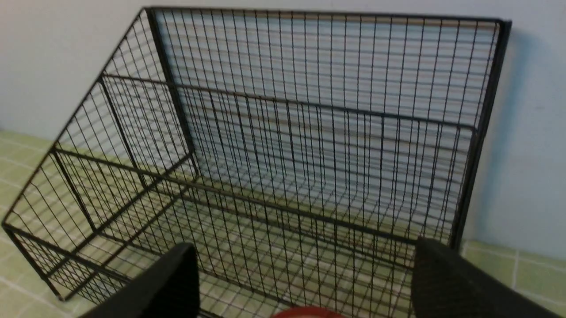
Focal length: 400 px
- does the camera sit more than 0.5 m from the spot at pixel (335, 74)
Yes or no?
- no
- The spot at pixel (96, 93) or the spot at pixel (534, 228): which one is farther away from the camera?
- the spot at pixel (96, 93)
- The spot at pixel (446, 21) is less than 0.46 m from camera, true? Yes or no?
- yes
